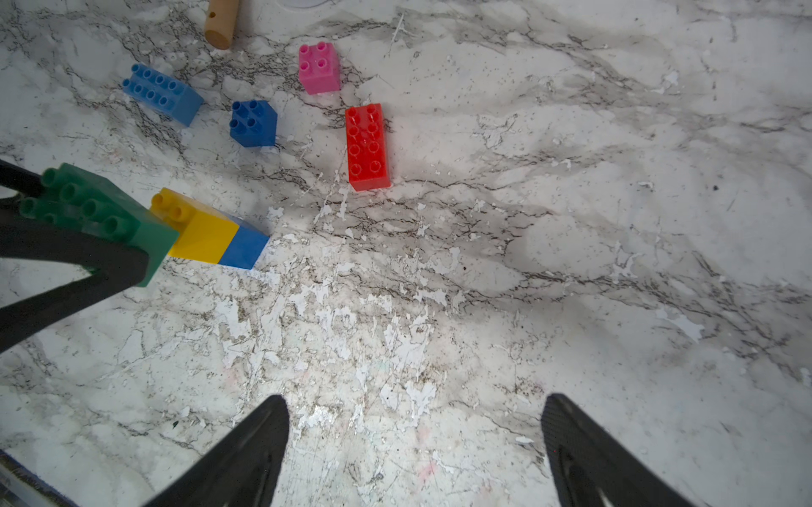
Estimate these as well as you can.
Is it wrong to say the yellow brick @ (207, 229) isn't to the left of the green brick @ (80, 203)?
No
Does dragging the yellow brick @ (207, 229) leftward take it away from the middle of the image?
Yes
